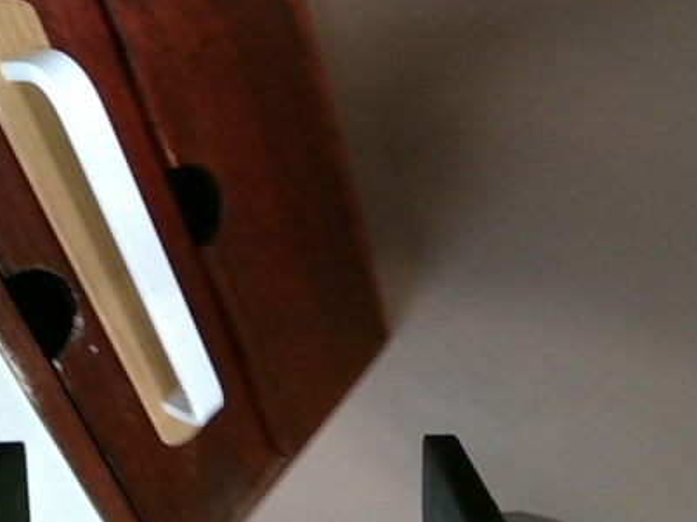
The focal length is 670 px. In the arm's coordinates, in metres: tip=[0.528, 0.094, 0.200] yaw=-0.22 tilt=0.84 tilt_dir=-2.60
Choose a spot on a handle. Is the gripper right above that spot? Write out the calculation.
Handle: pixel (163, 328)
Going straight down, the gripper lands at: (542, 74)
Error right in the image: about -0.071 m
Error up in the image: about -0.060 m
Image right, in the arm's axes = (cos(yaw), sin(yaw)) = (cos(-0.22), sin(-0.22)) = (0.976, -0.218)
Image up, in the arm's axes = (-sin(yaw), cos(yaw)) = (0.218, 0.976)
Move = error right * image right + error up * image up = -0.071 * (0.976, -0.218) + (-0.060) * (0.218, 0.976) = (-0.082, -0.043) m
Goal = tip + move = (0.528, 0.094) + (-0.082, -0.043) = (0.446, 0.051) m
Length of the move = sqrt((-0.082)^2 + (-0.043)^2) = 0.093 m
Lined up (within 0.02 m)? 0.093 >= 0.02, so no
